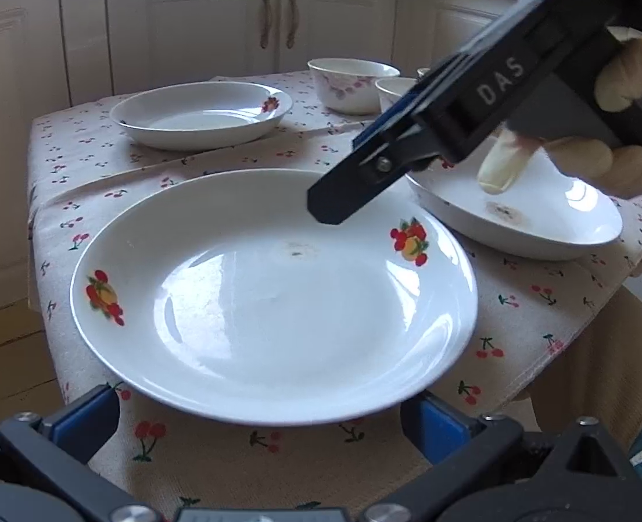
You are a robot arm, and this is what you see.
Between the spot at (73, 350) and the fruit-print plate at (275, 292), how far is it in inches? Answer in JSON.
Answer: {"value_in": 4.0}
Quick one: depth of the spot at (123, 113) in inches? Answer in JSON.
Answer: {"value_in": 15.0}
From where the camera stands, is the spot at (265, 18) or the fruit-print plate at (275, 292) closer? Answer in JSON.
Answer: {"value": "fruit-print plate at (275, 292)"}
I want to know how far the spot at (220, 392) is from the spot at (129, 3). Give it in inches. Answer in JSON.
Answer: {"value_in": 31.2}
